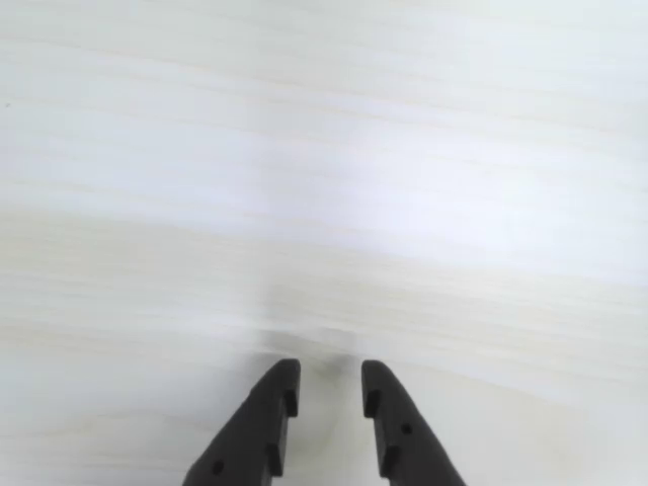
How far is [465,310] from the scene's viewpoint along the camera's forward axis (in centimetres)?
13.3

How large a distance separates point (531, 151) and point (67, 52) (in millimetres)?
176

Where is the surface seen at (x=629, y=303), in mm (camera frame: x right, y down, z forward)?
(129, 14, 134)

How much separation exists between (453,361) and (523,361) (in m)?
0.027

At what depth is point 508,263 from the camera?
133 mm

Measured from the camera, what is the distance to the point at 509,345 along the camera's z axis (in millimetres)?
133

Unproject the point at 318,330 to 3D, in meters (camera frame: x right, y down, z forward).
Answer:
(0.009, 0.024, 0.132)

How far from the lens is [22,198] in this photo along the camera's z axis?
13.0 centimetres

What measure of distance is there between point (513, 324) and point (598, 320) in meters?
0.033

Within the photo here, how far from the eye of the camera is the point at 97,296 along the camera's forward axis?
0.131 meters

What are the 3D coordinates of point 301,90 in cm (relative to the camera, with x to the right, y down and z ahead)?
(0.2, -6.5, 13.1)

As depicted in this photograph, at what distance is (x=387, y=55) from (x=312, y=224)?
0.068m

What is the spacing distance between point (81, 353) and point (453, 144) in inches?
6.27

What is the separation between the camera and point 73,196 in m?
0.130

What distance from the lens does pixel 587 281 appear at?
0.133 metres

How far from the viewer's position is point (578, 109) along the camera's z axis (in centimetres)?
13.2

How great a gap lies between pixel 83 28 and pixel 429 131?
0.134 meters

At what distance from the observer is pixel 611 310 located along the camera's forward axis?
0.437 ft
